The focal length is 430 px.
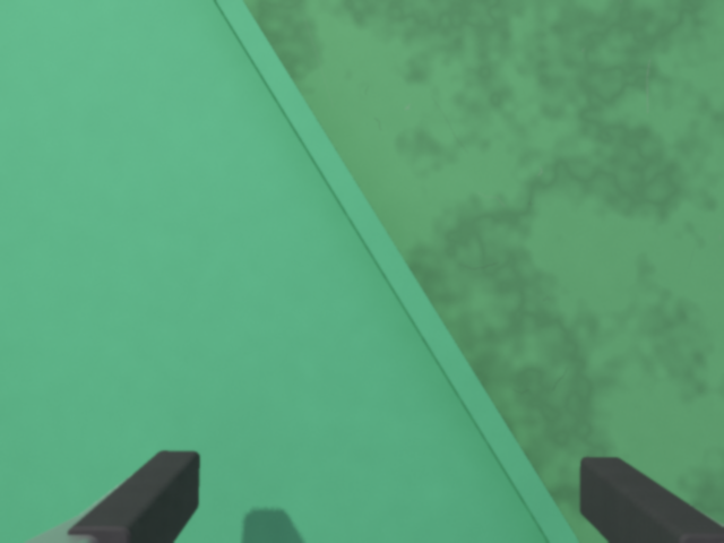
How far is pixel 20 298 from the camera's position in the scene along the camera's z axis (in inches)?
5.36

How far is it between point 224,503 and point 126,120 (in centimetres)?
12.6

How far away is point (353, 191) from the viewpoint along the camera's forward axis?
131 millimetres

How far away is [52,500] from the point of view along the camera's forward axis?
131 millimetres

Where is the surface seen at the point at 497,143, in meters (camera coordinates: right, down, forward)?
(0.045, -0.043, 0.144)

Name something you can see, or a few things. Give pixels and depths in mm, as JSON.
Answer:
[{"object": "tray", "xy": [220, 300], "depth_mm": 136}]

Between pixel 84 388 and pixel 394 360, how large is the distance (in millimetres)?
97

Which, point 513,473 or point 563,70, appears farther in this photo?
point 563,70

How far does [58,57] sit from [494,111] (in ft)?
0.480

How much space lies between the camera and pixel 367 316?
136mm

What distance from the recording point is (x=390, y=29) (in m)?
0.148

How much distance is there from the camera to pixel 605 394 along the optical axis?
138mm

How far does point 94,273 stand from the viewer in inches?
5.39

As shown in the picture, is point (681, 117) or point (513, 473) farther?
point (681, 117)

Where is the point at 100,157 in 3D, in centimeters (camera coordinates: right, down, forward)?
(-8.5, -3.7, 14.0)

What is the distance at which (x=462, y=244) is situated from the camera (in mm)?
142

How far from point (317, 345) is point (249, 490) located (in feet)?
0.158
